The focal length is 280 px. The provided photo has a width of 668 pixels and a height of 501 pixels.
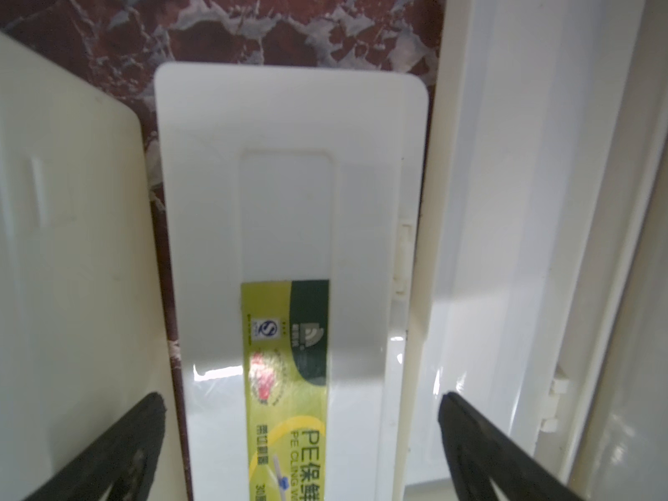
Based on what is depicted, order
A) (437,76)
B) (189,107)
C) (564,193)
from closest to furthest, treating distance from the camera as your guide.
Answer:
(189,107) < (437,76) < (564,193)

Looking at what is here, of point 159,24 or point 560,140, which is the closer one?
point 159,24

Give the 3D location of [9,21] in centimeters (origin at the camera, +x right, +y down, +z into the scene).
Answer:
(-11.8, -7.7, 8.7)

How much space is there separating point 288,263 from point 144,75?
0.089m

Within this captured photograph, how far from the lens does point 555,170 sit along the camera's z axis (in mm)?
142

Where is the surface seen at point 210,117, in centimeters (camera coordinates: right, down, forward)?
(-3.6, -3.6, 7.7)

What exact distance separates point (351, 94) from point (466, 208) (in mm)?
78

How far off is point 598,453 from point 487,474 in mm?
112

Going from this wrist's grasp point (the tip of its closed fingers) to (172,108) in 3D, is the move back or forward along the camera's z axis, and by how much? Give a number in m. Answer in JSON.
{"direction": "back", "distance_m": 0.021}

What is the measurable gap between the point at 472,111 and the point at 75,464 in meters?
0.170

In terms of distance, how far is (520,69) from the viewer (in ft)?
0.423

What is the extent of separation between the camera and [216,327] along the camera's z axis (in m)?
0.092

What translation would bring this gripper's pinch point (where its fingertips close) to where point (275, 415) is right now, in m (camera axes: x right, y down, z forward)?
(-0.011, 0.008, 0.009)

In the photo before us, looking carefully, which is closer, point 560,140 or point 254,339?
point 254,339

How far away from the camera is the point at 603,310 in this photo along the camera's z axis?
0.143m

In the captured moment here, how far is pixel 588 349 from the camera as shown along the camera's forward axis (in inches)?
5.85

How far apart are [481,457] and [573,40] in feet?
0.512

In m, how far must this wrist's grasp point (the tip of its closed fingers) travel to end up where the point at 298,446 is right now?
0.026

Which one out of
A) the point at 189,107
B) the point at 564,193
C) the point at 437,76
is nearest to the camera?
the point at 189,107

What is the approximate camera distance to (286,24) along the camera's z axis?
0.350 feet

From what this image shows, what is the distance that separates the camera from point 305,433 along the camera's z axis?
10.8 centimetres

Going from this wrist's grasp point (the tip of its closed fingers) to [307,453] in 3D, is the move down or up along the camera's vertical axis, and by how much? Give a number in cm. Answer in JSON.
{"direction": "down", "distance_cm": 2.5}

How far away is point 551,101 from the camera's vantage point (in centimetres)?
13.5

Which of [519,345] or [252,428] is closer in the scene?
[252,428]

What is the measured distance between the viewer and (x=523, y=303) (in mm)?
154

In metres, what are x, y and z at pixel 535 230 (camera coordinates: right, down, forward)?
(0.094, -0.009, 0.147)

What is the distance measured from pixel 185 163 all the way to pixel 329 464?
11.7cm
